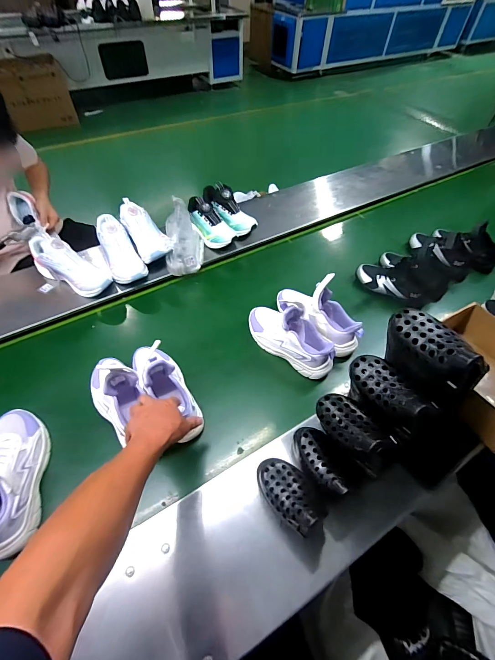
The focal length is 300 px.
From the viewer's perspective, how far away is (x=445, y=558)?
2.633ft

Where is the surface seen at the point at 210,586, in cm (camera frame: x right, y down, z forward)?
(-6.1, 42.6, 49.8)

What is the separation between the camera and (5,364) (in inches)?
29.54

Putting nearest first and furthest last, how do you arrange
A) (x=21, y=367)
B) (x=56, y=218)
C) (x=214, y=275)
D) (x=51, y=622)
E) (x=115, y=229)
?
(x=51, y=622)
(x=21, y=367)
(x=115, y=229)
(x=214, y=275)
(x=56, y=218)

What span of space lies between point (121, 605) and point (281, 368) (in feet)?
1.77

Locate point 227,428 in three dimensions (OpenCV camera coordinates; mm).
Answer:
(-50, 241, 733)

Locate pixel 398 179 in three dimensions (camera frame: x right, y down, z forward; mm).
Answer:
(632, -630, 1250)

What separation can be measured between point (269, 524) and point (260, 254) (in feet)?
2.53

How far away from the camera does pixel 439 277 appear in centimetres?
85.2

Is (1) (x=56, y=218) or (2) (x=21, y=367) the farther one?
(1) (x=56, y=218)

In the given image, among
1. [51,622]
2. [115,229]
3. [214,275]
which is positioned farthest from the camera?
[214,275]

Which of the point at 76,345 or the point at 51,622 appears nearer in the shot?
the point at 51,622

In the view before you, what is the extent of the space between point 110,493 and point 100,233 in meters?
0.76

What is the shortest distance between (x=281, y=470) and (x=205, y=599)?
0.24 m

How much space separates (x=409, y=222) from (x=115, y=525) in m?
1.26

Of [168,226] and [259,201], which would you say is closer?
[168,226]

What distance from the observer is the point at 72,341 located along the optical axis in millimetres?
792

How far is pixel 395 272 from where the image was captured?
2.816 ft

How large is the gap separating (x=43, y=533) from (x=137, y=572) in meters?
0.31

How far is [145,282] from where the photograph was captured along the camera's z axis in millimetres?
895

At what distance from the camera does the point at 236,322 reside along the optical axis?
85.2 centimetres

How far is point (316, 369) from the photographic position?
70.9cm

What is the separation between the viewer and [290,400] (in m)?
0.77
